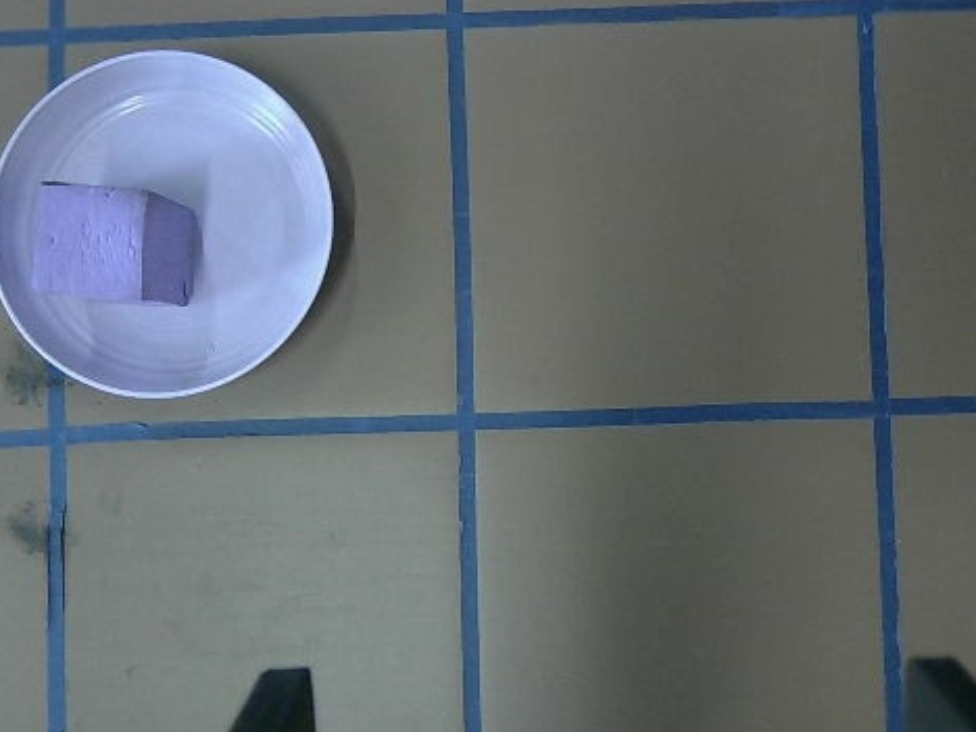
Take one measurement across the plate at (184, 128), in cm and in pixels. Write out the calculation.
True size ≈ 20.0 cm
Opposite edges: (159, 51), (159, 397)
Apparent size = 397 − 51 = 346 px
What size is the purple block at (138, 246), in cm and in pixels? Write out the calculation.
True size ≈ 8.3 cm
Opposite edges: (37, 236), (194, 252)
Apparent size = √((194 − 37)² + (252 − 236)²) = 158 px
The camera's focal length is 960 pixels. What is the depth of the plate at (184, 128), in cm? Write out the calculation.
Distance from the camera = focal length × true size ÷ apparent size = 960 × 20.0 ÷ 346 = 55.5 cm
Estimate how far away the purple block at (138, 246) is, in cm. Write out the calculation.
Distance from the camera = focal length × true size ÷ apparent size = 960 × 8.3 ÷ 158 = 50.4 cm
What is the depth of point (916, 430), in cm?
55.6
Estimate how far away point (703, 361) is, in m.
0.561
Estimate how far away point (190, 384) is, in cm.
54.9
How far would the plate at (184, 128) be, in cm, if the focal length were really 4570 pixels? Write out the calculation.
Distance from the camera = focal length × true size ÷ apparent size = 4570 × 20.0 ÷ 346 = 264.2 cm
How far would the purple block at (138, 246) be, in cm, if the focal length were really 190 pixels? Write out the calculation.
Distance from the camera = focal length × true size ÷ apparent size = 190 × 8.3 ÷ 158 = 10.0 cm
